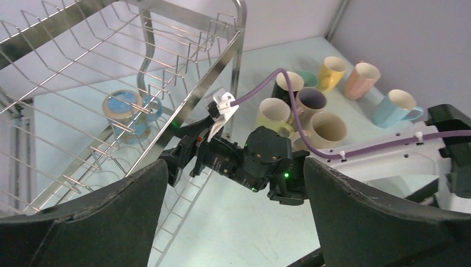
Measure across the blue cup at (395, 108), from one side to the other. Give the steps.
Real size ≈ 9.4 cm
Edge pixels: (390, 91), (399, 120)
Apparent size = √((399 - 390)² + (120 - 91)²) = 30 px
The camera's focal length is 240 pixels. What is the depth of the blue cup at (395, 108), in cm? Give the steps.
Distance from the camera = focal length · real size / apparent size = 240 · 9.4 / 30 = 75.2 cm
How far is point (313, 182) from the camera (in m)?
0.130
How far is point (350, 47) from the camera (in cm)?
100.2
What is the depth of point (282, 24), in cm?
91.8
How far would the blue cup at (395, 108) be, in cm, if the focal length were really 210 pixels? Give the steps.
Distance from the camera = focal length · real size / apparent size = 210 · 9.4 / 30 = 65.8 cm
